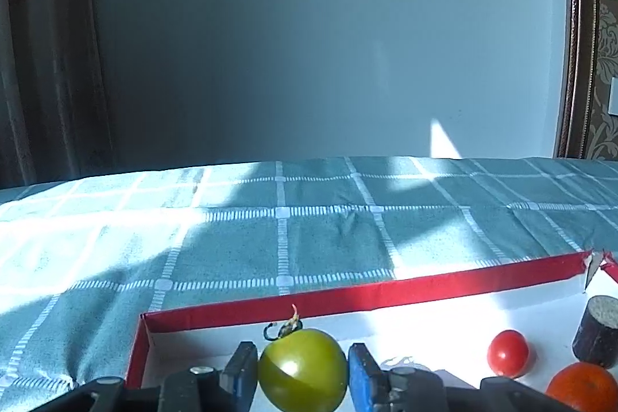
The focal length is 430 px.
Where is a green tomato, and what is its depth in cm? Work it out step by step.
Pixel: (302, 366)
Endpoints: (266, 395), (344, 356)
Span in the image = sqrt((344 - 266)^2 + (395 - 356)^2) = 87 px
Physical span ≈ 3.1 cm
Distance = focal length * physical span / span in the image = 430 * 3.1 / 87 = 15.3 cm
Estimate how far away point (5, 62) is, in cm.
69.0
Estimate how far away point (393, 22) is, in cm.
88.6
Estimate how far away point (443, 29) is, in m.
0.87
